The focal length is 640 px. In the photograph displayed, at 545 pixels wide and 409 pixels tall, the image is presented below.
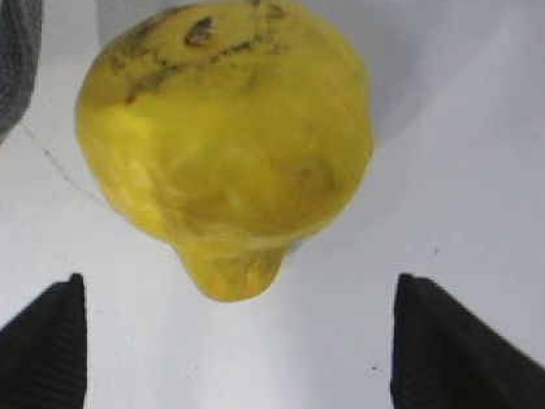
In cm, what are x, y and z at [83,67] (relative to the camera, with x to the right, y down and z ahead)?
(-5.8, -4.2, 19.4)

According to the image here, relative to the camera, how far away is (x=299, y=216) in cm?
14.4

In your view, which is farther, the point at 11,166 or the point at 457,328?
the point at 11,166

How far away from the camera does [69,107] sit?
197mm

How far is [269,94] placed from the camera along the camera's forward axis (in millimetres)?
134

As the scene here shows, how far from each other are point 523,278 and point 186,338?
116mm

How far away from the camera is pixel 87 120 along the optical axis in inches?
5.49

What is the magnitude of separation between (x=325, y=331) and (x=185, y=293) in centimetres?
5.0

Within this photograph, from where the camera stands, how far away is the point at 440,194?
0.686ft

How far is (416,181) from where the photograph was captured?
20.8 cm

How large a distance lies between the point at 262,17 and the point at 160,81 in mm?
30

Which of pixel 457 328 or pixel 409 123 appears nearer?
pixel 457 328

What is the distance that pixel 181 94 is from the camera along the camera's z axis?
132 mm

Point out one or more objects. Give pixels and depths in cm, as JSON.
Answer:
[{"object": "pear", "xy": [228, 138], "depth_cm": 13.1}]

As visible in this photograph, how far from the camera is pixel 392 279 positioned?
218 millimetres

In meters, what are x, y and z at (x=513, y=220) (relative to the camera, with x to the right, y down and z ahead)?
(0.078, 0.005, 0.213)

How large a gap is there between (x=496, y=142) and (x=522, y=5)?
0.041m

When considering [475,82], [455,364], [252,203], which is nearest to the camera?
[455,364]
